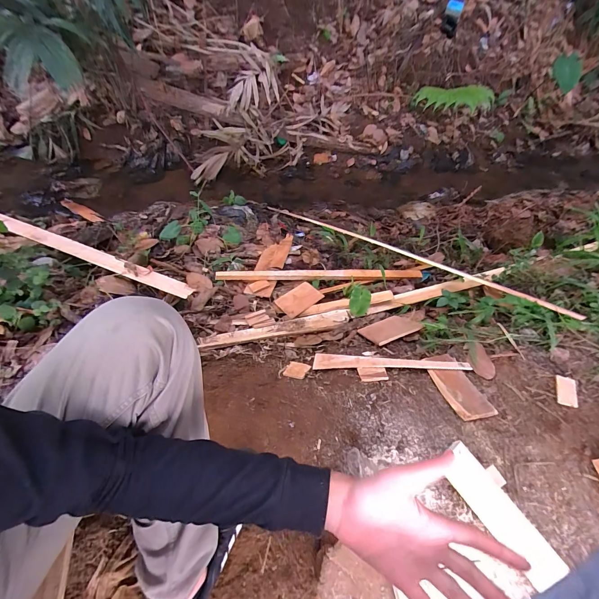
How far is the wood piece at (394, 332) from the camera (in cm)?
94.6
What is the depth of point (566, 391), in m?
0.71
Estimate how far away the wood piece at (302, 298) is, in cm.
110.0
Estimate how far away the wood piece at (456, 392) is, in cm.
75.4
